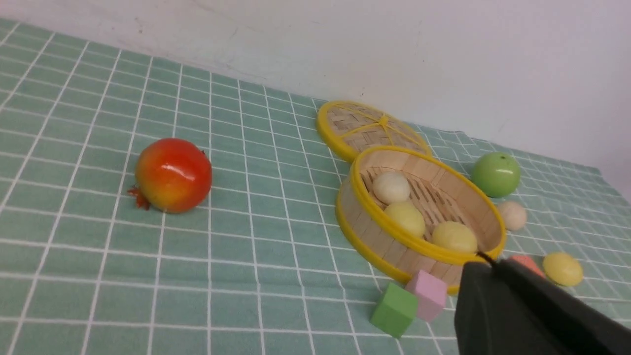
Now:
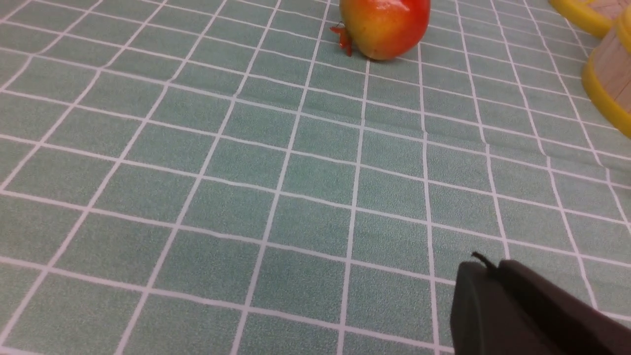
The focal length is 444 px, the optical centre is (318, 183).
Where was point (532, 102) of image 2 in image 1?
[296, 234]
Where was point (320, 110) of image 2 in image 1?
[118, 273]
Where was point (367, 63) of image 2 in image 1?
[162, 215]
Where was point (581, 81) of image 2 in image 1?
[335, 208]
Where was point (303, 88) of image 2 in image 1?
[103, 251]
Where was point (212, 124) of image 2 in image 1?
[14, 308]
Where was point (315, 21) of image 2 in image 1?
[116, 174]
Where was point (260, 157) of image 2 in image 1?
[62, 334]
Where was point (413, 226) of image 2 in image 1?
out of view
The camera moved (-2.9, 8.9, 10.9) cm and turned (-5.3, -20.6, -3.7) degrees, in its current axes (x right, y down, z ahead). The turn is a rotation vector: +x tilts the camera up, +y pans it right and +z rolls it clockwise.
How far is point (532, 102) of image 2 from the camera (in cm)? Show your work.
In image 1: (296, 234)
Lens distortion: small
Without the rotation = (296, 234) rotated by (5.3, 20.6, 3.7) degrees = (458, 197)
Shift in y = 197 - 102 = 95 px
Pixels from centre = 197 - 183 = 14 px
Depth = (focal length * move down - pixels from centre * move ahead) / shift = (444 * 8.9 - 14 * 10.9) / 95 = (3951.6 - 152.6) / 95 = 3799 / 95 = 40.0 cm
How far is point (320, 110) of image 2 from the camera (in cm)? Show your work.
In image 1: (118, 273)
Lens distortion: small
Without the rotation = (118, 273) rotated by (5.3, 20.6, 3.7) degrees = (288, 218)
Shift in y = 218 - 110 = 108 px
Pixels from centre = 218 - 183 = 35 px
Depth = (focal length * move down - pixels from centre * move ahead) / shift = (444 * 8.9 - 35 * 10.9) / 108 = (3951.6 - 381.5) / 108 = 3570.1 / 108 = 33.1 cm
